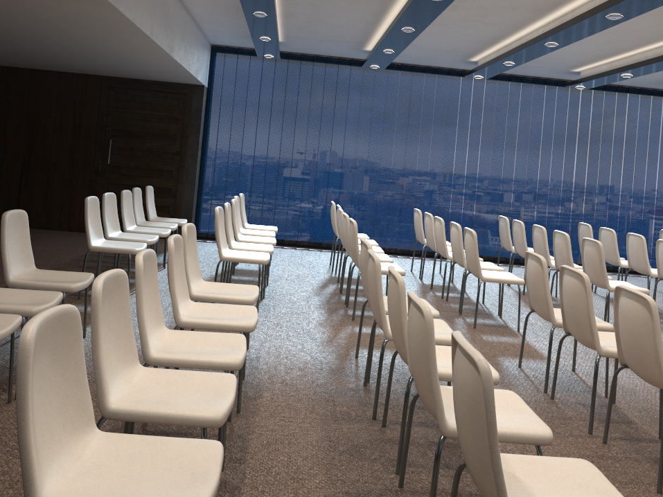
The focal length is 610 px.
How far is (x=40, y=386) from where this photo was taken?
1.80 metres

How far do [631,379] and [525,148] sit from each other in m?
5.97

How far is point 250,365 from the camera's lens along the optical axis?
13.9 ft

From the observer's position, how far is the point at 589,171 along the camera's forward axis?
33.1 ft

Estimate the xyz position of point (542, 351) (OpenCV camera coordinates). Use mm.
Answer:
(1751, 841, 5242)

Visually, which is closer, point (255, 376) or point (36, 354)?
point (36, 354)

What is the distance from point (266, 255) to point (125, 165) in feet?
14.8

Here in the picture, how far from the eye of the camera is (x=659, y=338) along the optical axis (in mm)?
3012

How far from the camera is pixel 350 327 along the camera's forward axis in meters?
5.45

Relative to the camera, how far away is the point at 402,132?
981 centimetres

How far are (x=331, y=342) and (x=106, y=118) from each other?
20.3ft

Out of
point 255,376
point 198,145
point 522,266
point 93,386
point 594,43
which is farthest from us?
point 522,266

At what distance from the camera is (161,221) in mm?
7881

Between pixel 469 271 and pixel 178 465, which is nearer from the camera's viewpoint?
pixel 178 465

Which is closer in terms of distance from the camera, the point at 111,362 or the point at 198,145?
the point at 111,362

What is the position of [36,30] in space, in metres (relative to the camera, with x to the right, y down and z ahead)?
(-2.92, -2.14, 5.73)

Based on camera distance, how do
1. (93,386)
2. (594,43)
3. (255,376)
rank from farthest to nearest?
(594,43) > (255,376) > (93,386)

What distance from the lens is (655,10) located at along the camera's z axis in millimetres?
5589

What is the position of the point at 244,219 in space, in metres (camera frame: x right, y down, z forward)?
(-1.18, -0.40, 8.34)

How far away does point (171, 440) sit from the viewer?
2.05 metres

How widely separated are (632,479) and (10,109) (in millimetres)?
9319

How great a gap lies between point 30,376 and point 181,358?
121 centimetres

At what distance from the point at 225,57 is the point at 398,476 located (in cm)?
790
